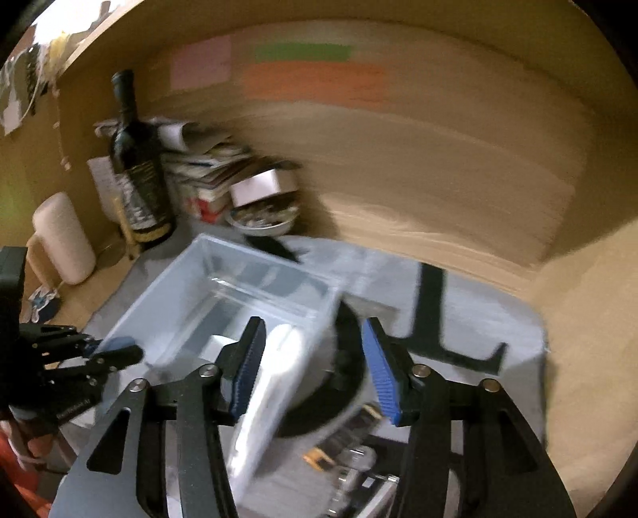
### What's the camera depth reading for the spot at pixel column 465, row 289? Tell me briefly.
It's 298 mm away.

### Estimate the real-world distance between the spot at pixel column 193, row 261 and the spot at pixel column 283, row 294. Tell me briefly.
Straight line: 106 mm.

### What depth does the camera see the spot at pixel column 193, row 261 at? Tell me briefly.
Estimated at 246 mm.

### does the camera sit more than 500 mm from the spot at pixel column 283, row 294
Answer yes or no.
no

